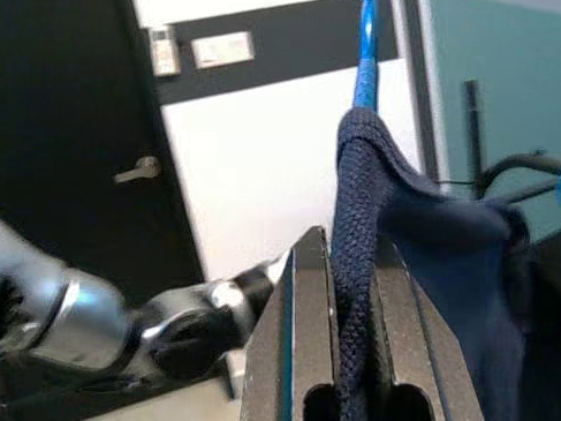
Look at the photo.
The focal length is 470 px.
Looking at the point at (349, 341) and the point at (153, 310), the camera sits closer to the point at (349, 341).
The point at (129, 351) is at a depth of 362 mm.
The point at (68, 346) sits 327 mm from the camera.
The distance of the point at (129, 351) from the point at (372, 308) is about 325 mm.
